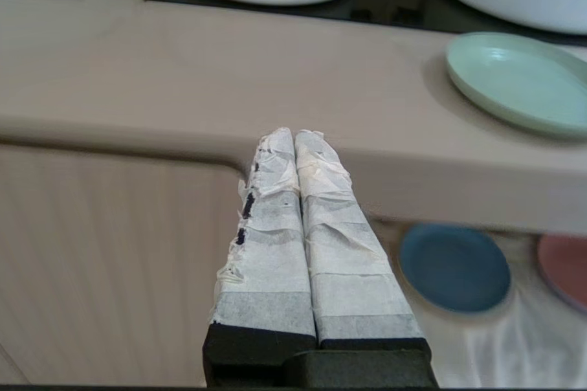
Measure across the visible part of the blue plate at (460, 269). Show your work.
Physical span ≈ 18.7 cm
Opposite edges: (400, 259), (510, 279)
Span in pixels = √((510 - 400)² + (279 - 259)²) = 112 px
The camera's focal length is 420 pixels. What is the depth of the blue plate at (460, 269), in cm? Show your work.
Depth = focal length · physical span / span in pixels = 420 · 18.7 / 112 = 70.1 cm
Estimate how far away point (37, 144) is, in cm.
39.8
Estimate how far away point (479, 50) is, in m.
0.541
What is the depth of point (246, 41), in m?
0.513
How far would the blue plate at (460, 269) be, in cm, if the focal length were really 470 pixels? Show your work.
Depth = focal length · physical span / span in pixels = 470 · 18.7 / 112 = 78.5 cm
